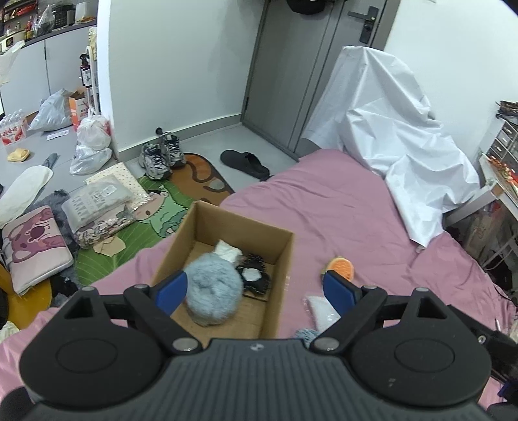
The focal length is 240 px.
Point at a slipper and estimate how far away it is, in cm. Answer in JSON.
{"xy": [247, 163], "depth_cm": 127.4}
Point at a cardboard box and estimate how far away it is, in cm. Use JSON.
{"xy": [207, 224], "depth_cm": 37.3}
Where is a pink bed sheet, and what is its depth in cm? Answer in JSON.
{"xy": [339, 209], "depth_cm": 53.5}
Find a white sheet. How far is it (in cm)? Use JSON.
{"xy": [373, 111], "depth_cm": 68.3}
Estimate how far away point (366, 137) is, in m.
0.677
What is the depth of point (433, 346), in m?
0.048
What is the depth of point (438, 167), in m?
0.624
